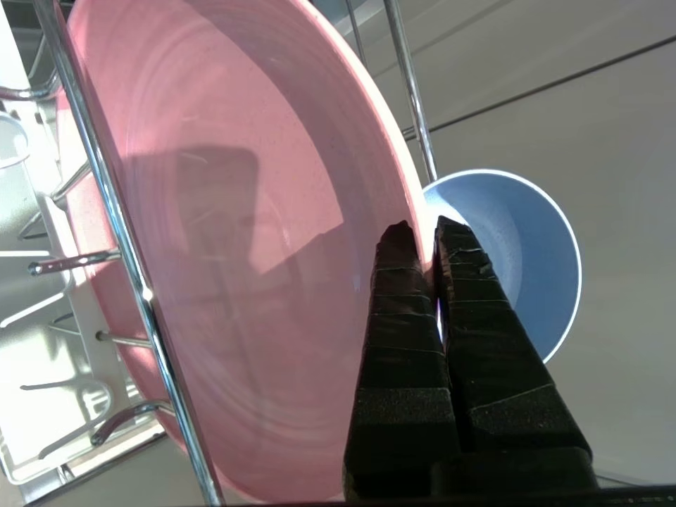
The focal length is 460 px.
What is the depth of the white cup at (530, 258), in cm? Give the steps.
Physical span: about 9.5 cm
Endpoints: (463, 171), (574, 314)
Apparent span = sqrt((574 - 463)^2 + (314 - 171)^2) = 181 px
Depth = focal length * physical span / apparent span = 460 * 9.5 / 181 = 24.1 cm
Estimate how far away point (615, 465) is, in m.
0.38
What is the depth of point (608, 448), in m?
0.38
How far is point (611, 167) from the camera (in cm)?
31.4
